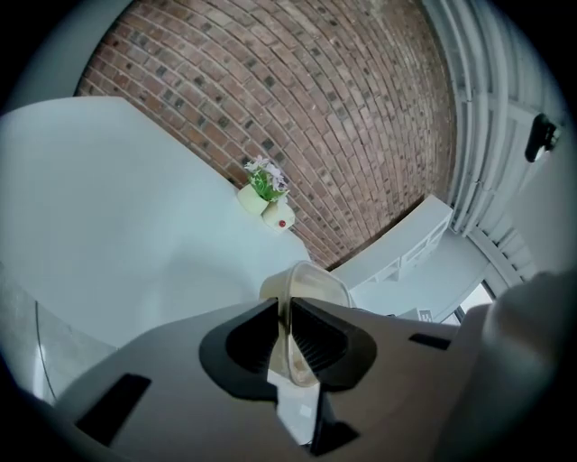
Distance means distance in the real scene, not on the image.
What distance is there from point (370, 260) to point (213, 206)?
112.3 centimetres

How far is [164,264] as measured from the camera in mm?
155

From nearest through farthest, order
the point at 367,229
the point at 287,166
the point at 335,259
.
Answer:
the point at 287,166 < the point at 367,229 < the point at 335,259

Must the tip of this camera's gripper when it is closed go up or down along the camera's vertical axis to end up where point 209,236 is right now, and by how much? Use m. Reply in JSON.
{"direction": "up", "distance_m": 0.042}

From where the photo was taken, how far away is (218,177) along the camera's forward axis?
0.424m

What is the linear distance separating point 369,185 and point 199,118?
2.787ft

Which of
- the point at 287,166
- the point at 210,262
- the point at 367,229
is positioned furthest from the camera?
the point at 367,229

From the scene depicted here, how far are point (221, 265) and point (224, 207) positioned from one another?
18.2 cm

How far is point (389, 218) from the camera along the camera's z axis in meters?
0.911

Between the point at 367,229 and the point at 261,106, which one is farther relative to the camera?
the point at 367,229

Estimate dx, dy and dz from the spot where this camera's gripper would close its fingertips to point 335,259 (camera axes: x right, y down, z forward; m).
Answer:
(0.413, 0.184, 0.996)

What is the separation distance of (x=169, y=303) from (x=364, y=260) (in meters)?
1.190

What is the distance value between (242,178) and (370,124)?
0.622 metres

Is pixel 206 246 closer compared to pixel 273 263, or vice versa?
pixel 206 246

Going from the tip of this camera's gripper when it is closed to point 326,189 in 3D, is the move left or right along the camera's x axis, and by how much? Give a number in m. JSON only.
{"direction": "right", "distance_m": 0.197}

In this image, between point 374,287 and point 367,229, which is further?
point 374,287

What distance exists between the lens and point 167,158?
0.813 feet

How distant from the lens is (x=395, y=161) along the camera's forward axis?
0.597m

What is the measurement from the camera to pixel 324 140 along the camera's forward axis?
0.489 m

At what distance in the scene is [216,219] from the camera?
306 millimetres

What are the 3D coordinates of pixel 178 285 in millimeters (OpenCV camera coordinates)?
(-153, 78, 158)

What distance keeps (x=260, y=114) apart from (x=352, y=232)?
2.885 ft

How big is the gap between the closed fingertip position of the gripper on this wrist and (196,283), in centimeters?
16.9

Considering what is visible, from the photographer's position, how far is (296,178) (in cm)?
58.6

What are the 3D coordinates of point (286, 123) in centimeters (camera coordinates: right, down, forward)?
(0.0, -40.0, 42.4)

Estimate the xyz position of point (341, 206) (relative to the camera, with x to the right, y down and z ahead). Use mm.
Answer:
(315, -146, 742)

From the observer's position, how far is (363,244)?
1057mm
